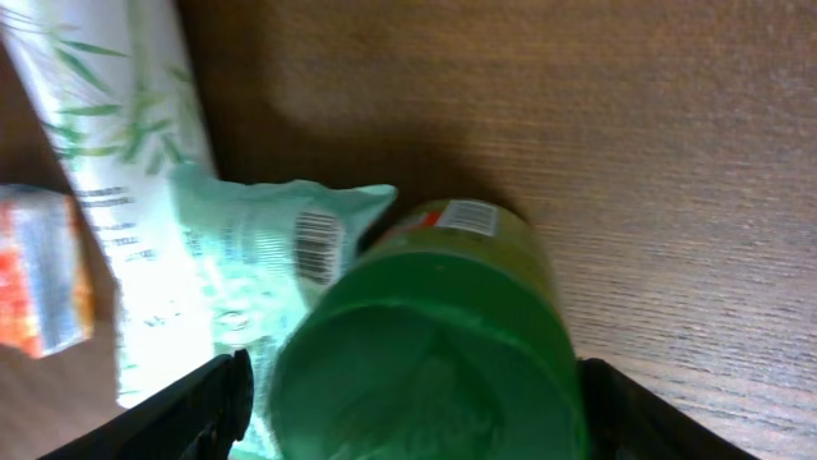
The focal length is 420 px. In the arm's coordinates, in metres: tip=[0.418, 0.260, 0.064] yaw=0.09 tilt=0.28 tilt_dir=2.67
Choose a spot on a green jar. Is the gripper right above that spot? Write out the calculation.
Green jar: at (428, 345)
Spot straight below the gripper: (403, 380)
Offset right in the picture ≈ 0.009 m
Offset up in the picture ≈ 0.019 m
Picture right, in the arm's axes = (cos(yaw), sin(yaw)) = (cos(0.09), sin(0.09)) = (0.996, 0.090)
Picture up, in the arm's axes = (-sin(yaw), cos(yaw)) = (-0.090, 0.996)
Move = offset right * picture right + offset up * picture up = 0.009 * (0.996, 0.090) + 0.019 * (-0.090, 0.996) = (0.007, 0.020) m
New position = tip + move = (0.418, 0.260) + (0.007, 0.020) = (0.425, 0.280) m
Distance to move = sqrt(0.007^2 + 0.020^2) = 0.021 m
Lined up (within 0.02 m)? 0.021 >= 0.02, so no
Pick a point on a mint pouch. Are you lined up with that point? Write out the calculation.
Mint pouch: at (275, 251)
Spot straight below the gripper: (403, 380)
Offset right in the picture ≈ -0.047 m
Offset up in the picture ≈ 0.018 m
Picture right, in the arm's axes = (cos(yaw), sin(yaw)) = (cos(0.09), sin(0.09)) = (0.996, 0.090)
Picture up, in the arm's axes = (-sin(yaw), cos(yaw)) = (-0.090, 0.996)
Move = offset right * picture right + offset up * picture up = -0.047 * (0.996, 0.090) + 0.018 * (-0.090, 0.996) = (-0.048, 0.014) m
New position = tip + move = (0.418, 0.260) + (-0.048, 0.014) = (0.370, 0.274) m
Distance to move = sqrt((-0.048)^2 + 0.014^2) = 0.050 m
Lined up (within 0.02 m)? 0.050 >= 0.02, so no
